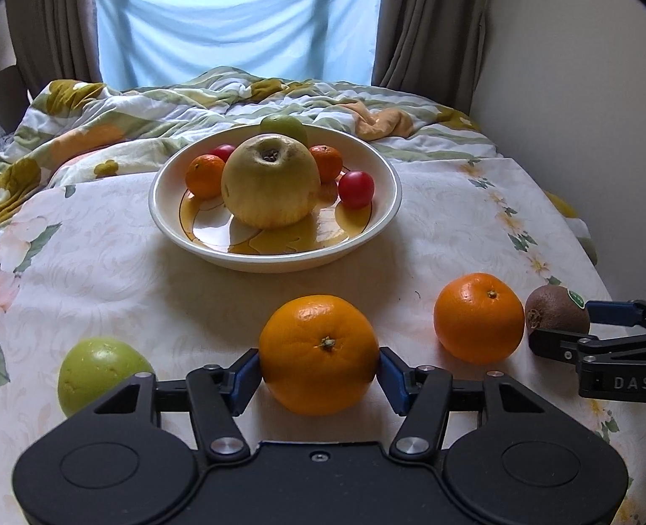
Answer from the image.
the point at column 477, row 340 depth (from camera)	15.1 cm
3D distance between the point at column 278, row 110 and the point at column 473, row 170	67.6 cm
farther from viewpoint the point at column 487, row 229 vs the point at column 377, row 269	The point at column 487, row 229
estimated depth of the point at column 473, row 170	34.4 cm
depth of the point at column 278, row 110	84.3 cm
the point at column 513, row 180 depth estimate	32.9 cm
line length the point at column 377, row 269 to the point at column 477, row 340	8.8 cm
